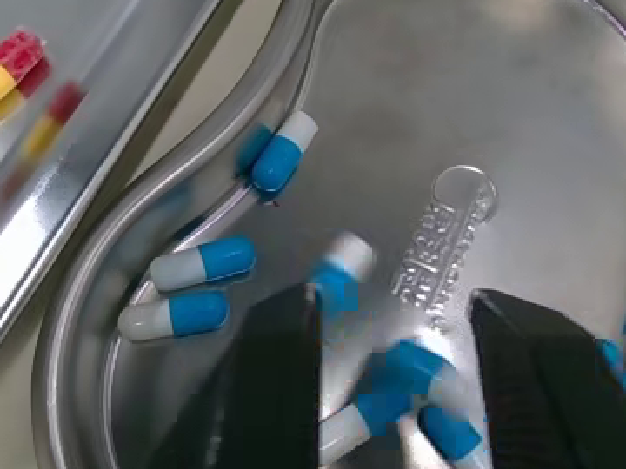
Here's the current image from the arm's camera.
Relative to the camera, the spot at pixel <216, 150> sits at a depth of 12.7cm.
The distance from the camera to the spot at pixel <284, 96> is 14.2cm.
The camera is separated from the spot at pixel <105, 417> by 12.3cm.
Looking through the camera, the spot at pixel <219, 117> is about 12.8cm away.
The spot at pixel <145, 113> lies at roughly 12.9cm from the camera.
The spot at pixel <593, 363> has a depth from the camera of 7.4cm.
Looking through the camera, the spot at pixel <99, 181> is about 12.3cm away.
